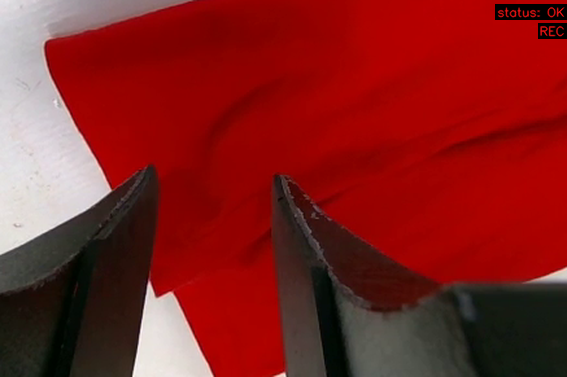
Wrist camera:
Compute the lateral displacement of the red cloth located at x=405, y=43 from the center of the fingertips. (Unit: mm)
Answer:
I'd say 80 millimetres to the right.
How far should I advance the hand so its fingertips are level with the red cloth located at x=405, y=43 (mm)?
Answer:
89 millimetres.
